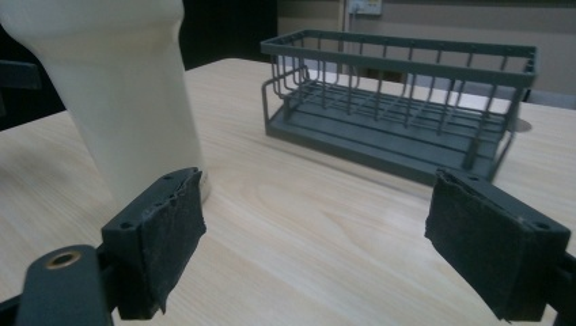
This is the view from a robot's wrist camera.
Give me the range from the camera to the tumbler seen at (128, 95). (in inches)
6.9 inches.
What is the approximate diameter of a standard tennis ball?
A standard tennis ball is approximately 6.7 centimetres in diameter.
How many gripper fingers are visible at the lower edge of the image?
Two fingers
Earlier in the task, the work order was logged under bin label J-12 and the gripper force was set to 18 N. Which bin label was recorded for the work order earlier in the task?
J-12
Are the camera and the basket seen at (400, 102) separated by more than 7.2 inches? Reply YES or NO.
YES.
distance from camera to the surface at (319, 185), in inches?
10.6 inches.
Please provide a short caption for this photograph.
Gripper facing a tabletop rack
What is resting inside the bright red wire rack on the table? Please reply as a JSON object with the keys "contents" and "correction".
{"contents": null, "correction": "The rack is dark grey rather than bright red, and it appears to be empty."}
